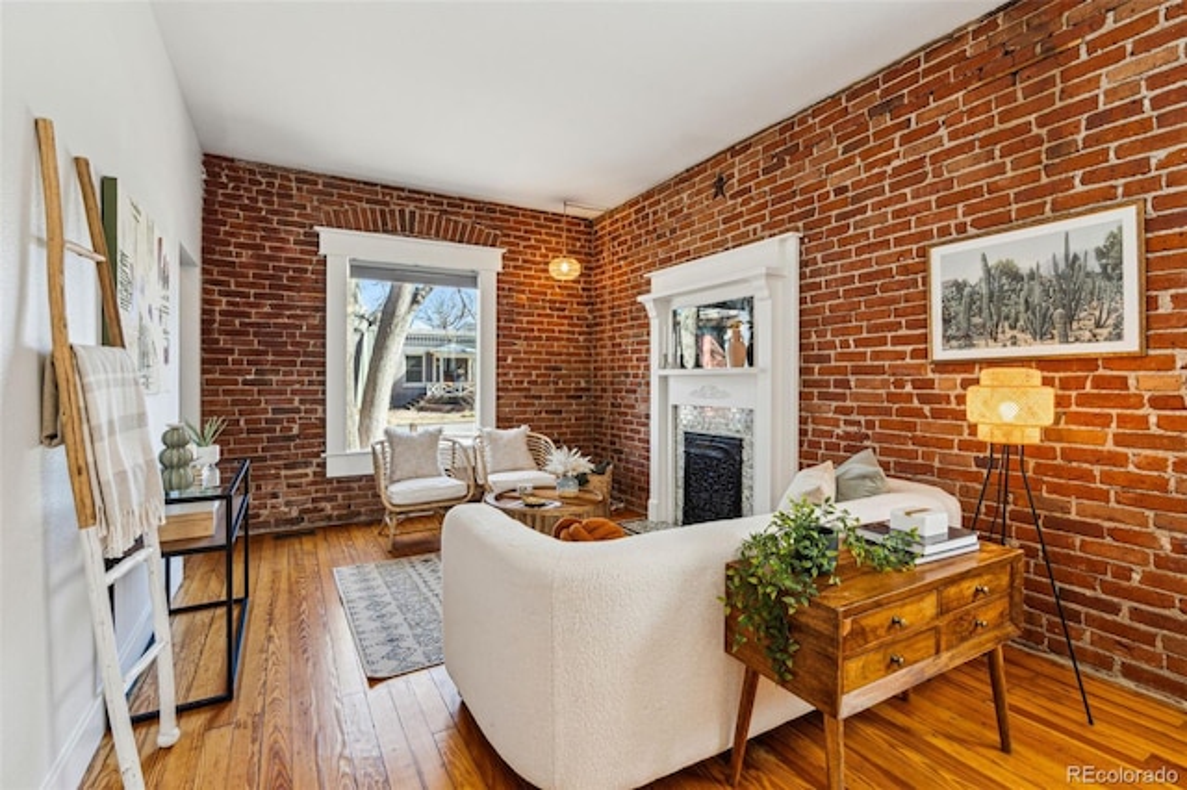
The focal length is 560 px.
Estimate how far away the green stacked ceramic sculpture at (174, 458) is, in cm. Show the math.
Opposite edges: (170, 424), (180, 491)
Real size ≈ 28.0 cm
Apparent size = √((180 − 170)² + (491 − 424)²) = 68 px
Distance = focal length × real size ÷ apparent size = 560 × 28.0 ÷ 68 = 230.6 cm
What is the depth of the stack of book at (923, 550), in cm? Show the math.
Opposite edges: (859, 533), (980, 542)
Real size ≈ 38.8 cm
Apparent size = √((980 − 859)² + (542 − 533)²) = 121 px
Distance = focal length × real size ÷ apparent size = 560 × 38.8 ÷ 121 = 179.6 cm
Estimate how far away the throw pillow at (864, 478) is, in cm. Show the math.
Opposite edges: (864, 448), (864, 498)
Real size ≈ 23.1 cm
Apparent size = 498 − 448 = 50 px
Distance = focal length × real size ÷ apparent size = 560 × 23.1 ÷ 50 = 258.7 cm
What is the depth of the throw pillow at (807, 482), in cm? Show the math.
Opposite edges: (779, 501), (836, 489)
Real size ≈ 25.4 cm
Apparent size = √((836 − 779)² + (501 − 489)²) = 58 px
Distance = focal length × real size ÷ apparent size = 560 × 25.4 ÷ 58 = 245.2 cm
